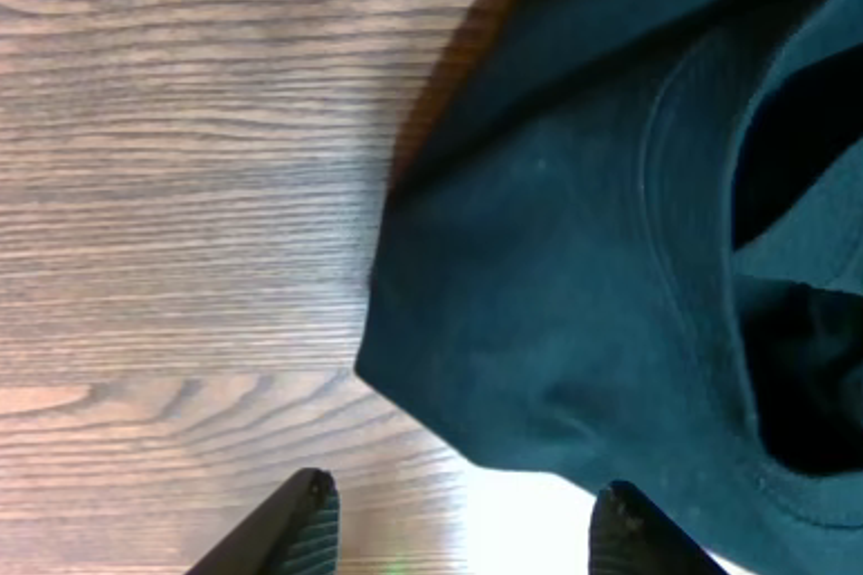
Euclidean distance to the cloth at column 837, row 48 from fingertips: 15.7 centimeters
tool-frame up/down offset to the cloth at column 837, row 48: 3.7 centimeters up
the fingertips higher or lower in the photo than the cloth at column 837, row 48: lower
